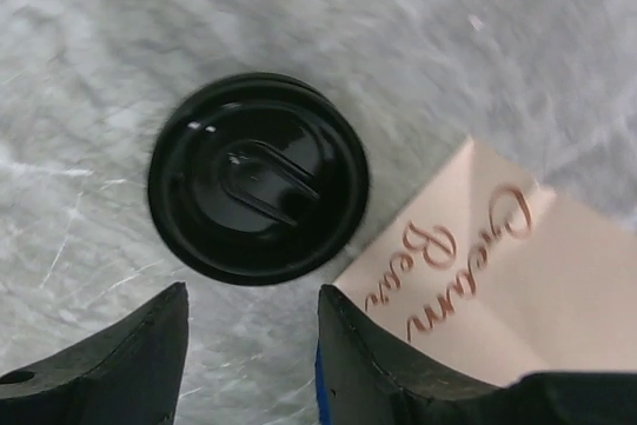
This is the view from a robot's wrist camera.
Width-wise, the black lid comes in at 86mm.
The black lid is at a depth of 203mm.
